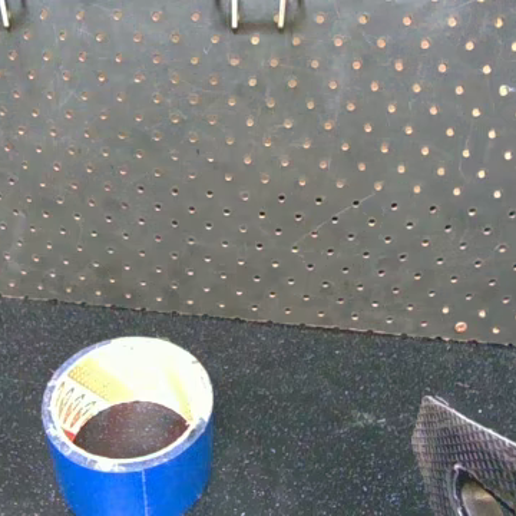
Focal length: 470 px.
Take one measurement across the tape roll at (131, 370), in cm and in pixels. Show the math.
Actual size ≈ 8.0 cm
Edge pixels: (45, 426), (212, 426)
Apparent size = 212 - 45 = 167 px
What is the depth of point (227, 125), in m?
0.316
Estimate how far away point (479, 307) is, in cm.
33.6
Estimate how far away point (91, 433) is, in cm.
27.5
